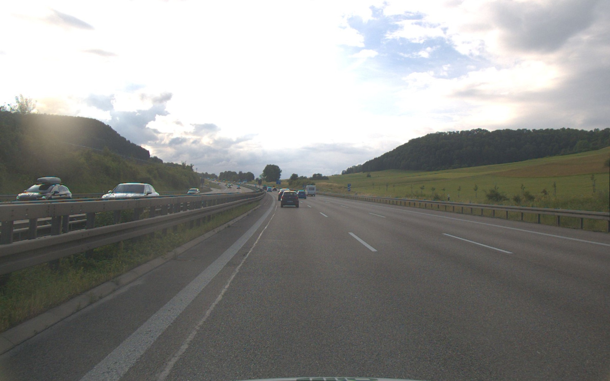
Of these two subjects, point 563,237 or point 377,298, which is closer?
point 377,298

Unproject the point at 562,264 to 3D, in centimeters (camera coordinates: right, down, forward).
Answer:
(545, 158, 1108)

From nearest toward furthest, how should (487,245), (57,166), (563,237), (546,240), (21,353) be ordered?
(21,353)
(487,245)
(546,240)
(563,237)
(57,166)

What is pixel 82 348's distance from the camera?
4867 mm

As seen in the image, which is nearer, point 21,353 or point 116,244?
point 21,353

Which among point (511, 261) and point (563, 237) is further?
point (563, 237)

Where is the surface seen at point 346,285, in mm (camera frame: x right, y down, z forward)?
(582, 1509, 8277)

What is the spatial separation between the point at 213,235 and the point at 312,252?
5302 mm

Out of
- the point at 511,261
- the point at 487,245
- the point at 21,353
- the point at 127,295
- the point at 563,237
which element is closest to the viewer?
the point at 21,353

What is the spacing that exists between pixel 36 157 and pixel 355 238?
51.0 meters

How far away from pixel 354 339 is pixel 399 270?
4.85 metres

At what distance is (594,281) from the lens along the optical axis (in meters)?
8.86

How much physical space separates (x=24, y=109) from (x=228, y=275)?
6178cm

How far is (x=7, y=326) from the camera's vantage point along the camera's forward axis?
5.09 metres

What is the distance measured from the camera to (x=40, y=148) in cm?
5843

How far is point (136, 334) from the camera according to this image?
530 cm

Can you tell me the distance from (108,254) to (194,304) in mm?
3673

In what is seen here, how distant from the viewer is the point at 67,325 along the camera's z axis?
5628 mm

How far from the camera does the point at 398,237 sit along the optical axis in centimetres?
1732

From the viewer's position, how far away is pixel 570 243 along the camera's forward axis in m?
15.5

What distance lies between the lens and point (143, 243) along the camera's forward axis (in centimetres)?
1170

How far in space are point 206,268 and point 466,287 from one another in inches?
187

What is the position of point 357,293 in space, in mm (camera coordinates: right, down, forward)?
(715, 1517, 7723)
